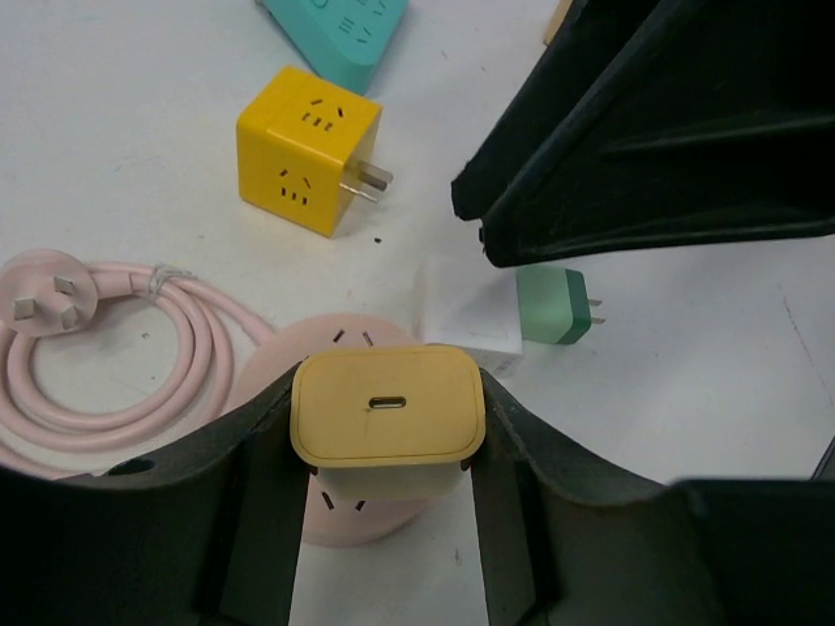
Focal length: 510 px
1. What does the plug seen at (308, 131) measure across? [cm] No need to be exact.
9
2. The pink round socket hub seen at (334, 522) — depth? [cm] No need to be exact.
20
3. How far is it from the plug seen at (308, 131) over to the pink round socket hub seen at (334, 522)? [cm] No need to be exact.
19
